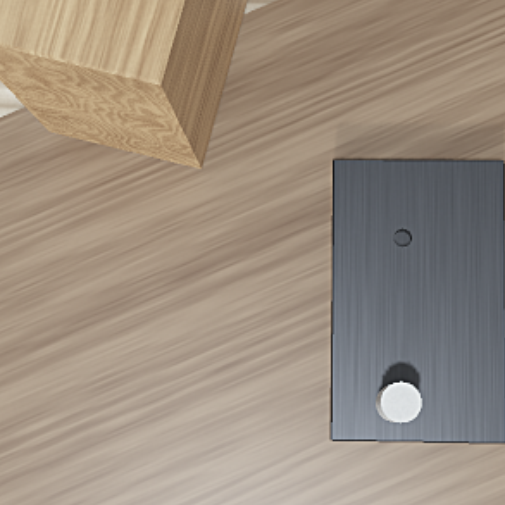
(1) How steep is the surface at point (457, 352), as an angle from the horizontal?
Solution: 0°
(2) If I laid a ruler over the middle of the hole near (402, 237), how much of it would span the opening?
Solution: 5 millimeters
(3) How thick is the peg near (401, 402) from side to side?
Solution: 11 millimeters
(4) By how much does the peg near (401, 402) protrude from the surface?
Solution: 27 millimeters
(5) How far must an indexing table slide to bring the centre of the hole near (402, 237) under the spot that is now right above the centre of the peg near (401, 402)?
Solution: 49 millimeters
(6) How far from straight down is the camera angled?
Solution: 9°
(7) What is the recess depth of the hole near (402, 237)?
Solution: 5 millimeters
